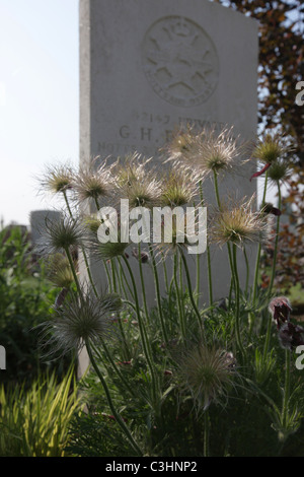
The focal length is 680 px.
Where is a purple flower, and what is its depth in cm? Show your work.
Pixel: (280, 310)
Endpoints: (279, 329), (280, 296)
Apparent size = √((280 − 279)² + (329 − 296)²) = 33 px
Actual size ≈ 3.1 cm
Depth = focal length × actual size ÷ apparent size = 680 × 3.1 ÷ 33 = 63.9 cm
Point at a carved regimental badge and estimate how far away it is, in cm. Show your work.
Pixel: (180, 61)
Endpoints: (161, 18), (199, 104)
Apparent size = √((199 − 161)² + (104 − 18)²) = 94 px
Actual size ≈ 18.4 cm
Depth = focal length × actual size ÷ apparent size = 680 × 18.4 ÷ 94 = 133.1 cm
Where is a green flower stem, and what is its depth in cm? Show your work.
Pixel: (272, 279)
Endpoints: (266, 356), (278, 182)
Apparent size = √((278 − 266)² + (356 − 182)²) = 174 px
Actual size ≈ 19.4 cm
Depth = focal length × actual size ÷ apparent size = 680 × 19.4 ÷ 174 = 75.8 cm
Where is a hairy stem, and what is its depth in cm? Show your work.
Pixel: (111, 403)
Endpoints: (85, 342), (138, 455)
Apparent size = √((138 − 85)² + (455 − 342)²) = 125 px
Actual size ≈ 11.9 cm
Depth = focal length × actual size ÷ apparent size = 680 × 11.9 ÷ 125 = 64.7 cm
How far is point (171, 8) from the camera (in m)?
1.328
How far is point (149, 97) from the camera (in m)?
1.296
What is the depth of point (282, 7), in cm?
175.0
